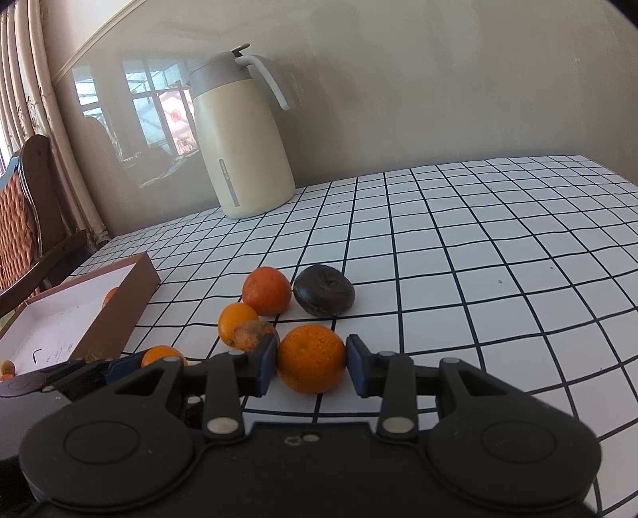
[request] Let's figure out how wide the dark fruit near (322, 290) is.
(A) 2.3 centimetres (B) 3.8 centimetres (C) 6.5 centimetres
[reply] B
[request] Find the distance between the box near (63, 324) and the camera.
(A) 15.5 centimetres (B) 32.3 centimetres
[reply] B
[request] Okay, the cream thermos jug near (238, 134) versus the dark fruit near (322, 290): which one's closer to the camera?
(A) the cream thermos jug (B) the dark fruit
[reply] B
